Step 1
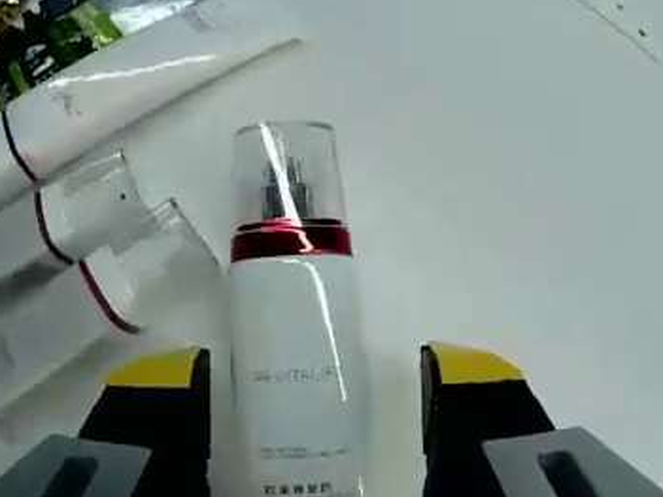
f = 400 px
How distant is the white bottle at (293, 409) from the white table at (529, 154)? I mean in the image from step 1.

around 6.4 inches

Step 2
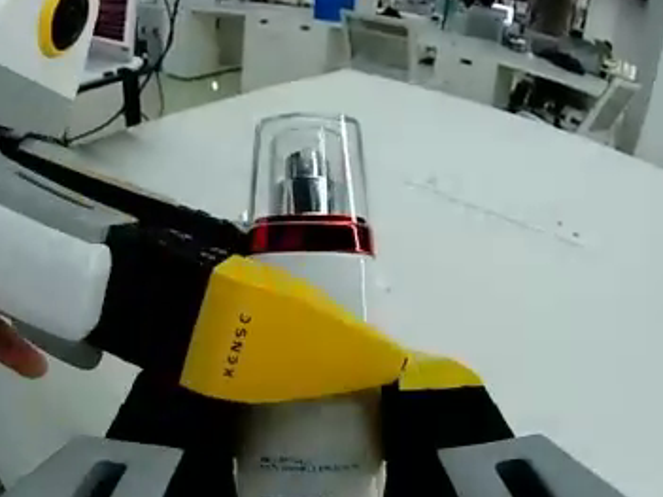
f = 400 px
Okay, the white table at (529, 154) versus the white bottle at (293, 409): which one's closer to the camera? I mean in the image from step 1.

the white bottle

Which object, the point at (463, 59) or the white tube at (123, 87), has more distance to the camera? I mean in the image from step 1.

the point at (463, 59)

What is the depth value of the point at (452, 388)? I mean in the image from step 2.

around 3.5 inches

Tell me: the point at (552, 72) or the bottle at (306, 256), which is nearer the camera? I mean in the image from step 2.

the bottle at (306, 256)

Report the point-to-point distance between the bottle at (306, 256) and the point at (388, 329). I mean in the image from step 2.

around 9.6 inches

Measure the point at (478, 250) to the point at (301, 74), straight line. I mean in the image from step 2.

around 100.8 inches

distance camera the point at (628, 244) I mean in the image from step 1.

around 6.7 inches

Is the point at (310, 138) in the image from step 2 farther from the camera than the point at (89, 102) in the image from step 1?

no

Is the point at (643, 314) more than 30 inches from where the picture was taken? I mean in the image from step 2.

no

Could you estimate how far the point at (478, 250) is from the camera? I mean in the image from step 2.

around 17.4 inches

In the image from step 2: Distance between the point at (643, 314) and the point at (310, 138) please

around 18.0 inches

